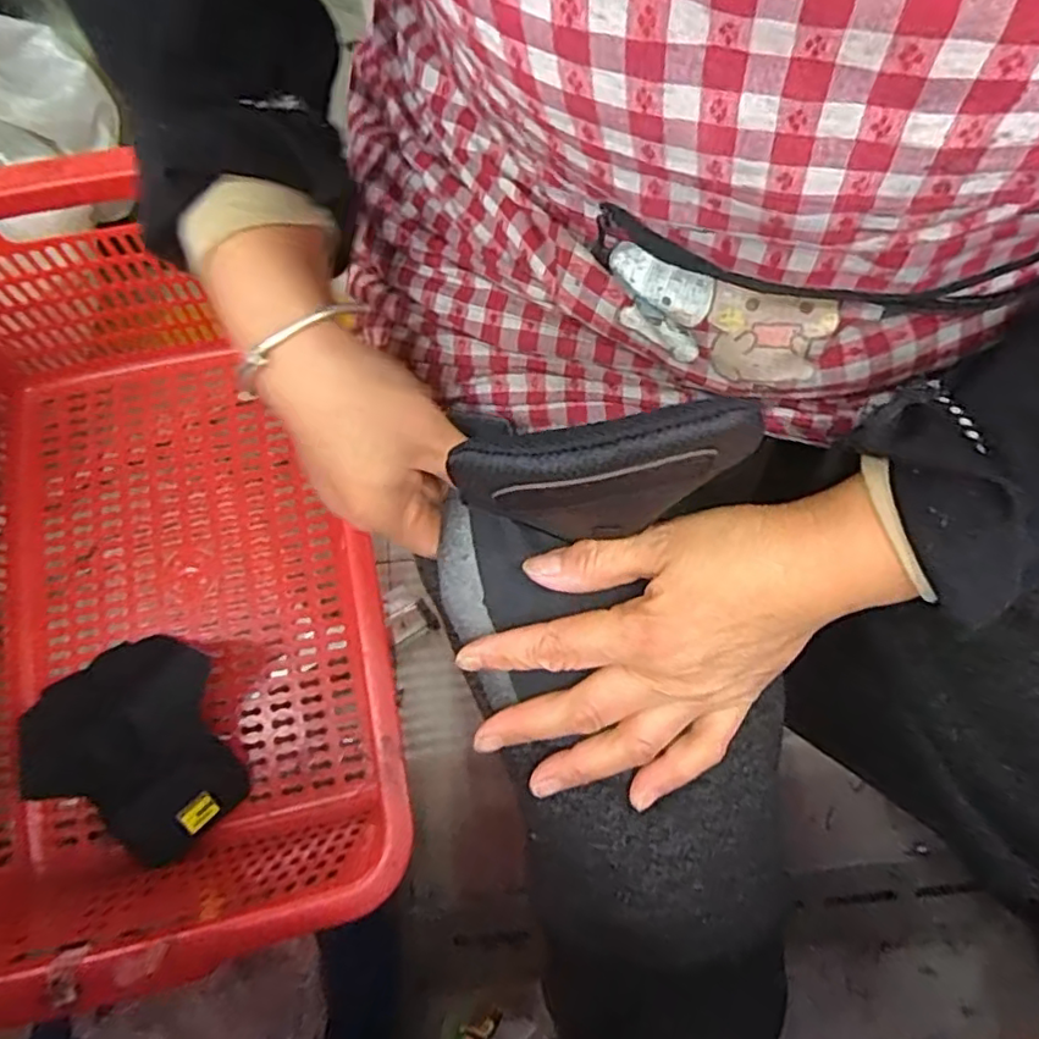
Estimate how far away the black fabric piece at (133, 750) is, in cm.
61.2
